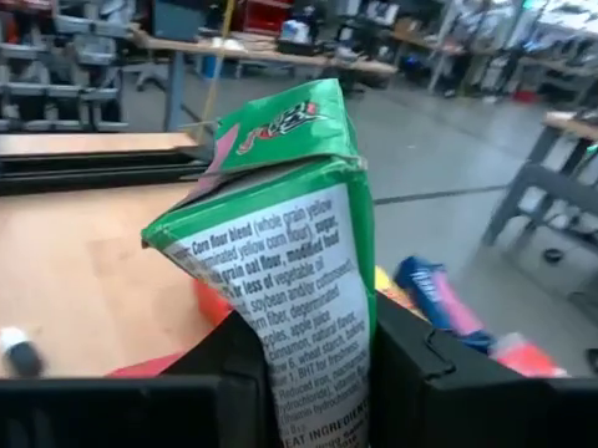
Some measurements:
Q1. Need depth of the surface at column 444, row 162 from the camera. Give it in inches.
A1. Its depth is about 148.5 in.

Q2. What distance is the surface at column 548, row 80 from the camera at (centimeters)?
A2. The depth is 587.9 cm.

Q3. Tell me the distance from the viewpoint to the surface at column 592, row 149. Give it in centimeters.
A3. 253.4 cm.

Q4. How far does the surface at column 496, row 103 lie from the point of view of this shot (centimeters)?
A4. About 640.6 cm.

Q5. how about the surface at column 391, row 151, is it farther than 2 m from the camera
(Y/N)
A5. Y

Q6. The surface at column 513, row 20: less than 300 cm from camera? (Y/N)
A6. N

